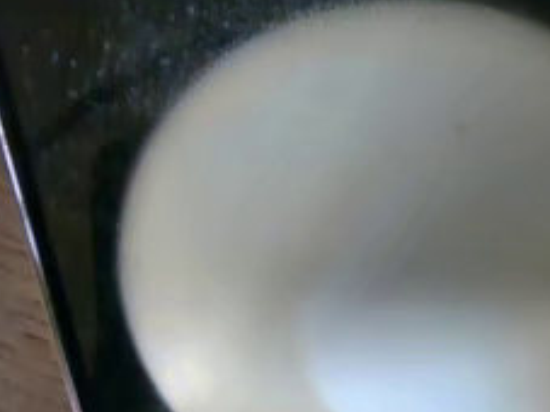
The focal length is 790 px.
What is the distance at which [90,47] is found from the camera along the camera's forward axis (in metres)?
0.08

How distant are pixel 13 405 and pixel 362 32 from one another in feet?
0.20

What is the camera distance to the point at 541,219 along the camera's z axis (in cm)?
6.8

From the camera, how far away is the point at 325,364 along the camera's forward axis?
0.08 metres

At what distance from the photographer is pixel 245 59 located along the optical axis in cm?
7.3

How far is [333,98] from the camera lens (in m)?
0.07

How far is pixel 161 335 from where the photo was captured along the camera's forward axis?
0.264 feet

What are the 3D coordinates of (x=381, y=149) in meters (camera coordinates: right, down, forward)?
(0.010, -0.005, 0.070)

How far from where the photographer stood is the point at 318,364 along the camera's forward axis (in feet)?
0.25

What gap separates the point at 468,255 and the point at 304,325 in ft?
0.06

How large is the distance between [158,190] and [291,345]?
0.062ft

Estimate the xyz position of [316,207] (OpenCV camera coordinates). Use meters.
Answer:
(0.004, 0.000, 0.073)

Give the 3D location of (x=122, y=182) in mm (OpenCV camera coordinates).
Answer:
(-14, -2, 80)

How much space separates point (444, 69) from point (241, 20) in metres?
0.02

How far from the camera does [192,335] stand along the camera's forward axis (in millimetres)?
79

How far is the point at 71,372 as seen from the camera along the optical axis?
9.1cm

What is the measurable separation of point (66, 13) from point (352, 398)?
4.4 centimetres
